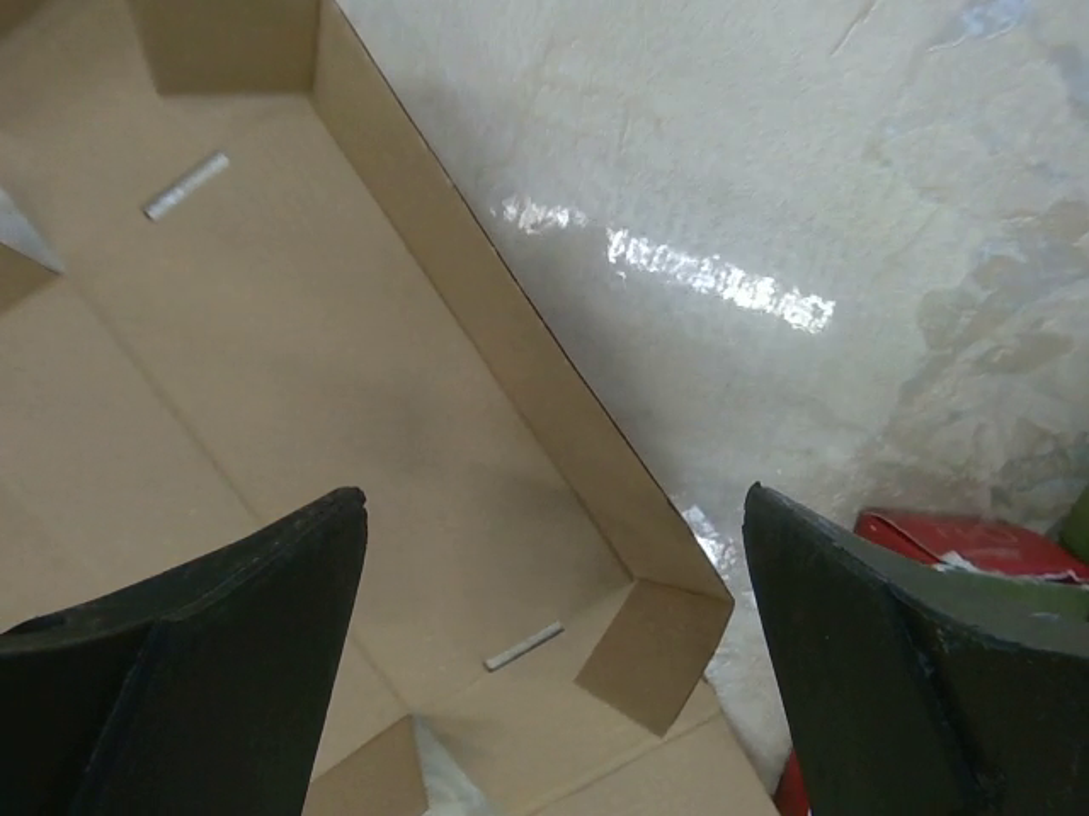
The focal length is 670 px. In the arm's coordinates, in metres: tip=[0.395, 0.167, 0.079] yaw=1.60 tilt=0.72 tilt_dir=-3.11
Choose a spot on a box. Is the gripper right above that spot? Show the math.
Box: at (285, 318)
Going straight down, the gripper lands at: (554, 450)
Offset right in the image ≈ -0.081 m
Offset up in the image ≈ 0.039 m
Image right, in the arm's axes = (cos(yaw), sin(yaw)) = (cos(1.60), sin(1.60)) = (-0.029, 1.000)
Image up, in the arm's axes = (-sin(yaw), cos(yaw)) = (-1.000, -0.029)
Move = offset right × image right + offset up × image up = -0.081 × (-0.029, 1.000) + 0.039 × (-1.000, -0.029) = (-0.037, -0.082) m
New position = tip + move = (0.395, 0.167) + (-0.037, -0.082) = (0.358, 0.085) m
Distance to move = √((-0.037)² + (-0.082)²) = 0.090 m
Lined up (within 0.02 m)? 0.090 ≥ 0.02, so no
